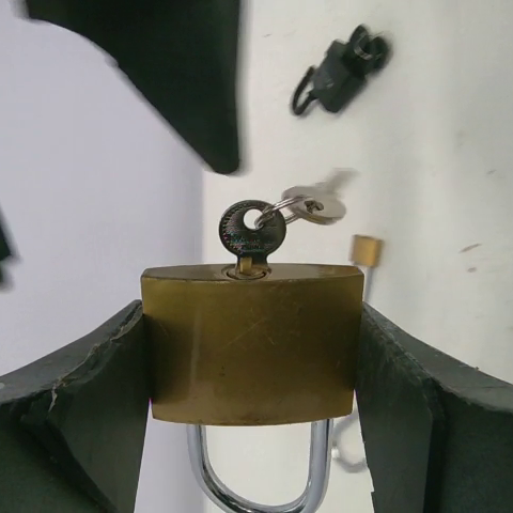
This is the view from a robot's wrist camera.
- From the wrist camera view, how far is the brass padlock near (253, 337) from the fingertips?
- 2.9 cm
